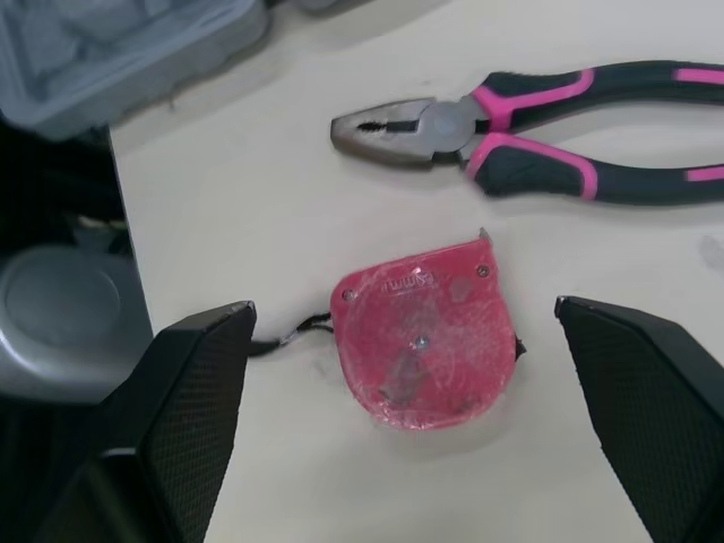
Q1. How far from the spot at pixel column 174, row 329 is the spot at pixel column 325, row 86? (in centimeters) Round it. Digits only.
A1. 14

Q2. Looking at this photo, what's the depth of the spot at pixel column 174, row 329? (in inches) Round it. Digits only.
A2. 3

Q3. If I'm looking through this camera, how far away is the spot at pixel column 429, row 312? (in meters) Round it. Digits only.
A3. 0.14

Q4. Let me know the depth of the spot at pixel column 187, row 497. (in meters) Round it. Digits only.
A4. 0.06

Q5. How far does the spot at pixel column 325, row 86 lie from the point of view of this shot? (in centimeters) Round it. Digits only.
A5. 18

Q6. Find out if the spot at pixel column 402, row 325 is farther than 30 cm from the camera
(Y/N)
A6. N

